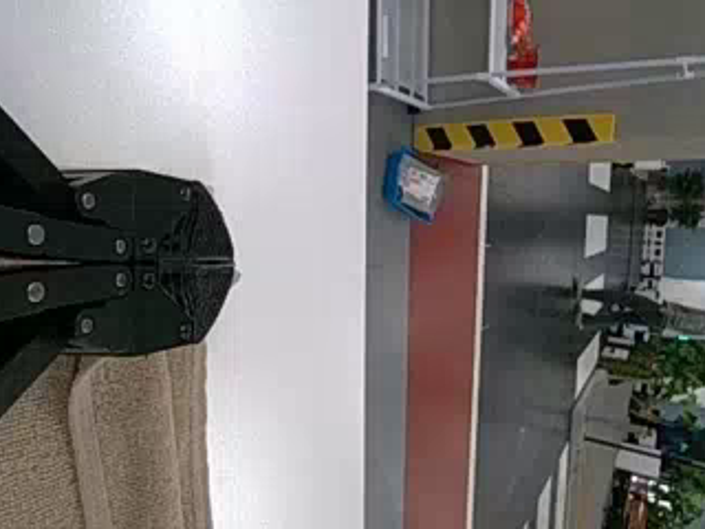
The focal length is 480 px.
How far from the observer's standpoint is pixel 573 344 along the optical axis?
5.633 m

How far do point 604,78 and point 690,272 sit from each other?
42.401 feet

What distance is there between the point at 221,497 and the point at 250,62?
0.255 metres

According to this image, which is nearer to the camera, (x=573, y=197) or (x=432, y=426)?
(x=432, y=426)

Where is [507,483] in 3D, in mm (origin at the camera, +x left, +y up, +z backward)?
(-1254, -1769, -3741)

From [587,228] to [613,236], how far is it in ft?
8.792

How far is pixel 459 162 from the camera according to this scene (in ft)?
8.180

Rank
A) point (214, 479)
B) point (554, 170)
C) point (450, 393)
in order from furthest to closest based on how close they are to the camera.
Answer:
point (554, 170)
point (450, 393)
point (214, 479)

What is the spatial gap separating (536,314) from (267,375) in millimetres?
4116

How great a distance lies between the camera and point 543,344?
433.3 centimetres

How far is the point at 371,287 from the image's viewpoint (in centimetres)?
188.7

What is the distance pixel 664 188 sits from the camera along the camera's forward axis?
11.696m

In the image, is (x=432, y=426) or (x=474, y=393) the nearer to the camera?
(x=432, y=426)

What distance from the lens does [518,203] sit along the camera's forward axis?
3449 mm

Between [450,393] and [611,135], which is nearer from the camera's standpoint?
[611,135]

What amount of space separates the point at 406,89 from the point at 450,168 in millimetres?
689

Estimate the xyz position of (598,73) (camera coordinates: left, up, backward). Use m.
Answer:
(-0.844, 0.656, -1.563)

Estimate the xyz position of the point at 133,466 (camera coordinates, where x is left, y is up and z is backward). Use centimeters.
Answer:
(9.4, -8.8, -21.4)

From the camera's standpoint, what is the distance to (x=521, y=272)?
3604 millimetres

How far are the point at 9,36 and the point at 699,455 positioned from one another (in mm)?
6757

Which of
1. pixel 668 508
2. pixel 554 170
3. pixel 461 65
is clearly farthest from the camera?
pixel 668 508

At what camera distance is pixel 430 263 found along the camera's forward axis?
2300 mm

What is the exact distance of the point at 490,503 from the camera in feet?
11.147
